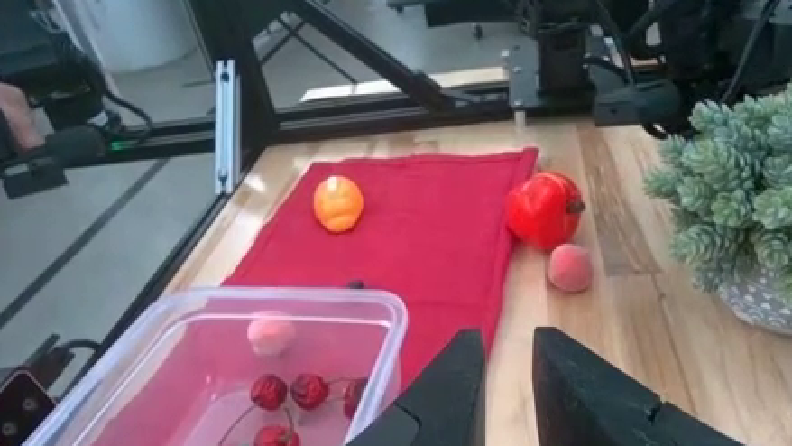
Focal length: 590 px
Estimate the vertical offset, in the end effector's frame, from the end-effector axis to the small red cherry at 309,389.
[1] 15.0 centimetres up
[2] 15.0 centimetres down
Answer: 2
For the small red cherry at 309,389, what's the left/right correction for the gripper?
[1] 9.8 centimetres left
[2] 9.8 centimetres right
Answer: 1
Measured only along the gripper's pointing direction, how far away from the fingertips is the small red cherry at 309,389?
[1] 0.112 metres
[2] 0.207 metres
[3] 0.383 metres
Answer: 2
